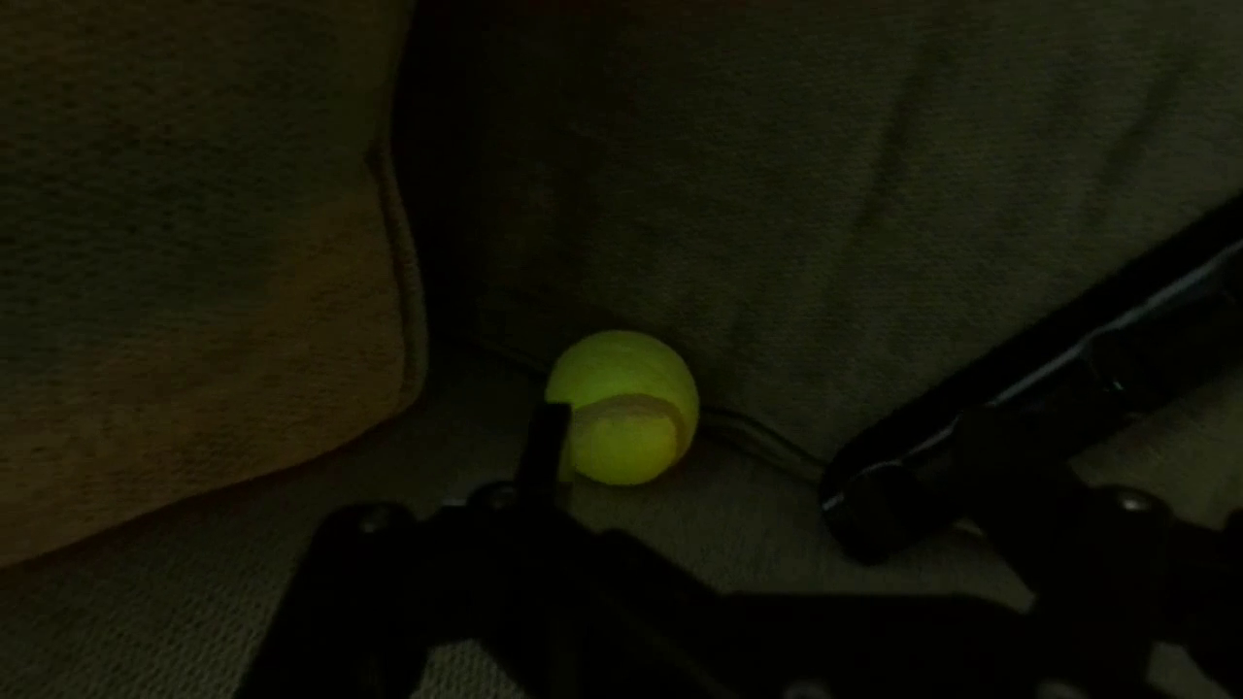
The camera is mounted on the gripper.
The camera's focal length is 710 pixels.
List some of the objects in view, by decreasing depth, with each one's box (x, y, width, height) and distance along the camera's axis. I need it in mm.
1. gray couch: [0, 0, 1243, 699]; 269 mm
2. beige cushion: [403, 0, 840, 480]; 269 mm
3. yellow tennis ball: [545, 331, 154, 154]; 268 mm
4. beige cushion: [0, 347, 1226, 352]; 205 mm
5. beige cushion: [0, 0, 424, 564]; 181 mm

